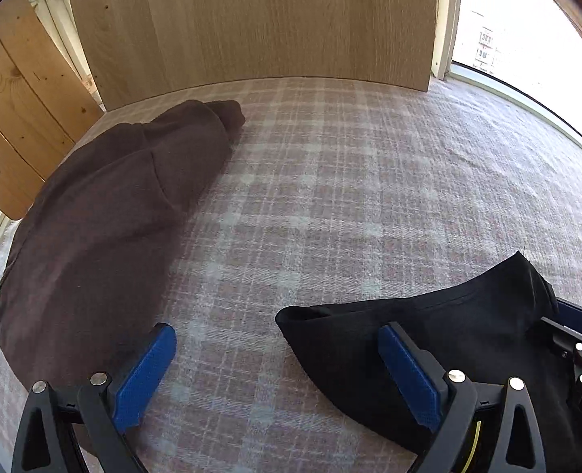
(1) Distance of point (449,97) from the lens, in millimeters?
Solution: around 276 mm
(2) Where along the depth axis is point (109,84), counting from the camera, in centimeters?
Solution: around 29.6 cm
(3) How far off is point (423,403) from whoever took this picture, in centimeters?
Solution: around 6.3 cm
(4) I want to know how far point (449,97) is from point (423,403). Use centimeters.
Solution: around 39.3 cm
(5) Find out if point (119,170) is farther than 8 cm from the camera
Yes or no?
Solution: yes
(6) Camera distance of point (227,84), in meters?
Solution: around 0.301 m
